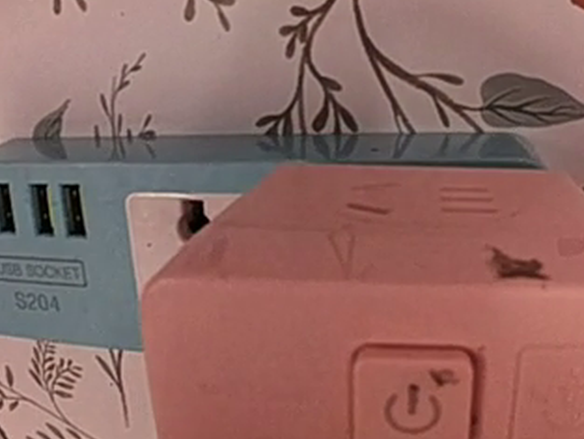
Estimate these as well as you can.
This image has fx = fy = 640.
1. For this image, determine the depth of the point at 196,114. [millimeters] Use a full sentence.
From the viewpoint of this photo, the point at 196,114 is 168 millimeters away.
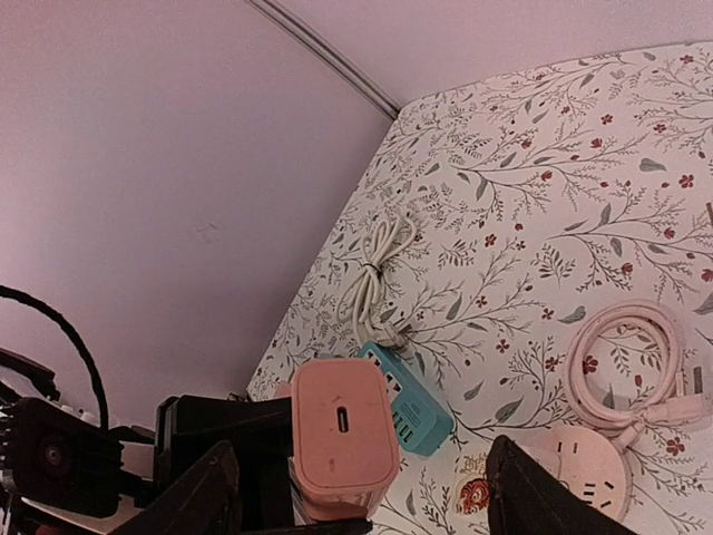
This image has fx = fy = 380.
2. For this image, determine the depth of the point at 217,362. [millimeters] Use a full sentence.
From the viewpoint of this photo, the point at 217,362 is 717 millimeters away.
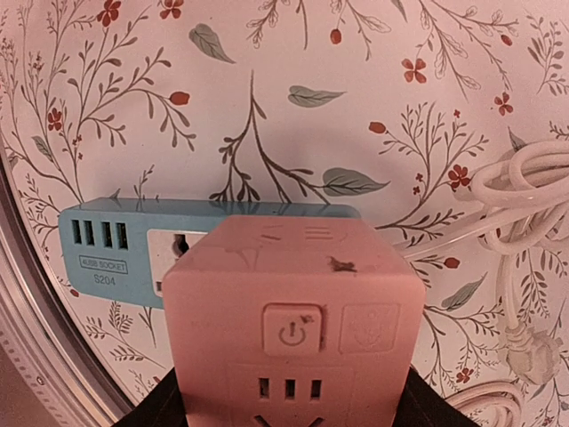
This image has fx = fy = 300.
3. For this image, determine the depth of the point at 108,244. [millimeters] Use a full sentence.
From the viewpoint of this photo, the point at 108,244 is 128 millimeters away.
